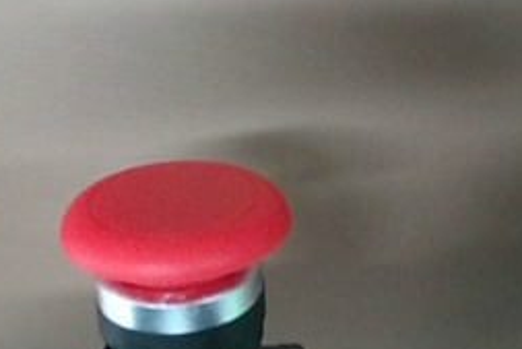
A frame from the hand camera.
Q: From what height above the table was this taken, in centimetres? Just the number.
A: 19.5
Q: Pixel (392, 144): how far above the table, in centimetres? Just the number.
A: 0.0
